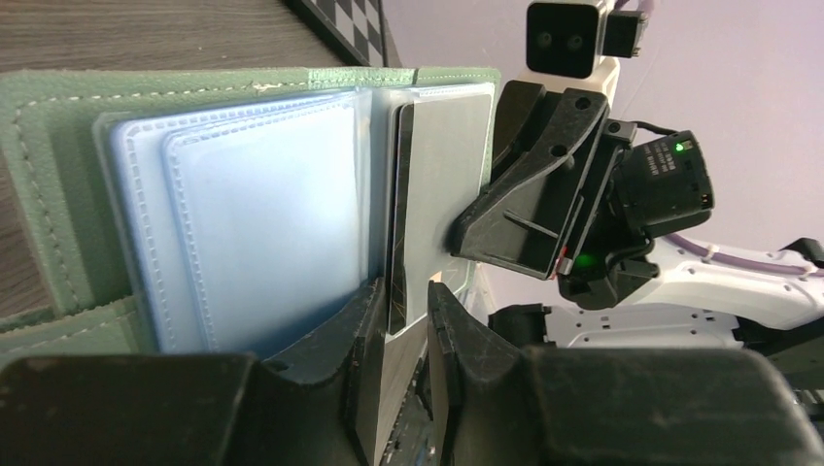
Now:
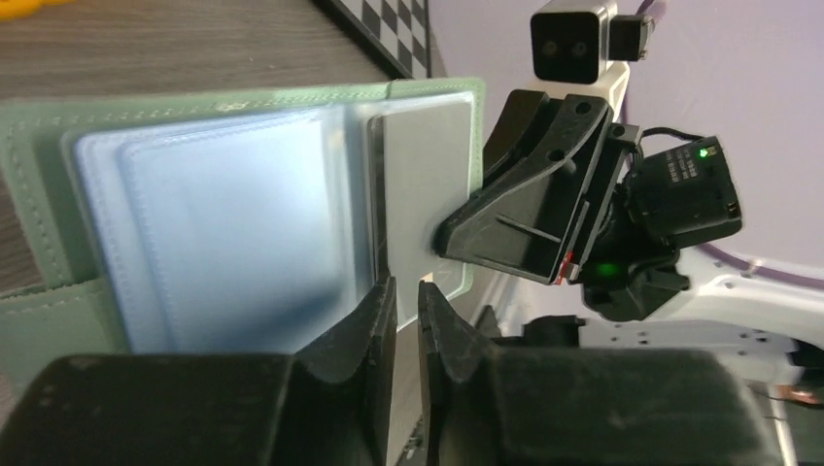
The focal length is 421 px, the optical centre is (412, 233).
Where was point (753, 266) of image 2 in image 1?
[711, 252]
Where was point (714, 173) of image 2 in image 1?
[692, 166]
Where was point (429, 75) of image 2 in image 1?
[385, 62]
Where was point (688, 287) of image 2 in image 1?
[657, 275]
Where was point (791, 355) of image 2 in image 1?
[733, 332]
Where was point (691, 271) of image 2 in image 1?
[658, 259]
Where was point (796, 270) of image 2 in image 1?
[744, 254]
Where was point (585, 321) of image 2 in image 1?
[551, 309]
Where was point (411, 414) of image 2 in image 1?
[390, 415]
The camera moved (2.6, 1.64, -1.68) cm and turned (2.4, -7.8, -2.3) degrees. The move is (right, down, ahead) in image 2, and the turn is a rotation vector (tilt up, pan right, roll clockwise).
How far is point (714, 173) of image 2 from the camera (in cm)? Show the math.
Same point in image 1: (692, 166)
Lens distortion: small
With the camera's turn undone = (692, 166) rotated by (-2.4, 7.8, 2.3) degrees = (784, 191)
Disparity in x = 784 - 714 = 70 px
Pixels from centre = 784 - 412 = 372 px
Depth = (focal length × move right - pixels from centre × move ahead) / disparity = (421 × 2.6 - 372 × (-1.68)) / 70 = (1094.6 - (-624.96)) / 70 = 1719.56 / 70 = 24.6 cm
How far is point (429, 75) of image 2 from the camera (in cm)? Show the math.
Same point in image 1: (385, 62)
Lens distortion: small
With the camera's turn undone = (385, 62) rotated by (-2.4, 7.8, 2.3) degrees = (449, 82)
Disparity in x = 449 - 429 = 20 px
Pixels from centre = 449 - 412 = 37 px
Depth = (focal length × move right - pixels from centre × move ahead) / disparity = (421 × 2.6 - 37 × (-1.68)) / 20 = (1094.6 - (-62.16)) / 20 = 1156.76 / 20 = 57.8 cm
